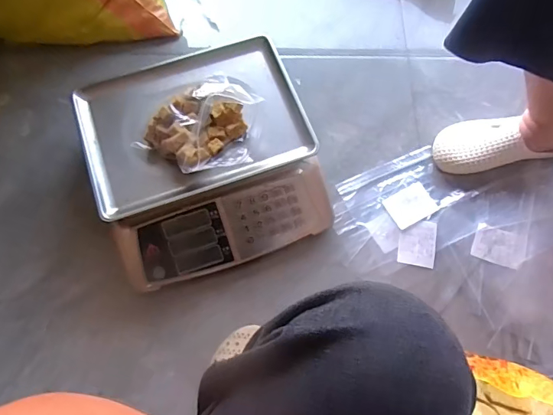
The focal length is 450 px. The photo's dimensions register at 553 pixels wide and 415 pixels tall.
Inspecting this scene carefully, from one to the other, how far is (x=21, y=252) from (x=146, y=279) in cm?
21.7

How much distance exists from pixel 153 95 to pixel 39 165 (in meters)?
0.241

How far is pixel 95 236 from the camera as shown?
0.732m

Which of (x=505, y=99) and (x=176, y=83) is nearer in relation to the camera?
(x=176, y=83)

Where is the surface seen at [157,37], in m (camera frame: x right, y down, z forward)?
(-0.239, -0.343, 0.905)

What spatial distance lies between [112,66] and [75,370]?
0.575 metres

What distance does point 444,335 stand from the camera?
0.297 metres

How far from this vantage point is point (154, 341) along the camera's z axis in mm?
703

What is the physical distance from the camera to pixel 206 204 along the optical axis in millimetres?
685

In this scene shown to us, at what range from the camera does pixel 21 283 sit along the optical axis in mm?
706

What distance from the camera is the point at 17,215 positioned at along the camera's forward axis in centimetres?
74.9

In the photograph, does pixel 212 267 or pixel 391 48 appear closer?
pixel 212 267

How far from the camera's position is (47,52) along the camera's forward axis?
2.937ft

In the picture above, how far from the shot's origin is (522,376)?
1.635 ft

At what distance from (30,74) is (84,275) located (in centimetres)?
42.8

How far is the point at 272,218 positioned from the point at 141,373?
31.3 centimetres

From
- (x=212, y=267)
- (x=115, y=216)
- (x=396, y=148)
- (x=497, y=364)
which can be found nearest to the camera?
(x=497, y=364)

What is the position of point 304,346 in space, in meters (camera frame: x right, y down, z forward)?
(0.018, 0.089, 0.285)

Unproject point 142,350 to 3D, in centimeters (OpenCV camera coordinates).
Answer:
(-20.8, 22.2, 69.6)

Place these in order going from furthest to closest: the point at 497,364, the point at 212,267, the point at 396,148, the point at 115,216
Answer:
the point at 396,148, the point at 212,267, the point at 115,216, the point at 497,364

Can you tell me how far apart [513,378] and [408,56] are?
631 mm

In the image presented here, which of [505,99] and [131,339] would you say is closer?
[131,339]

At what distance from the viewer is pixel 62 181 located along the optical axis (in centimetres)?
77.0
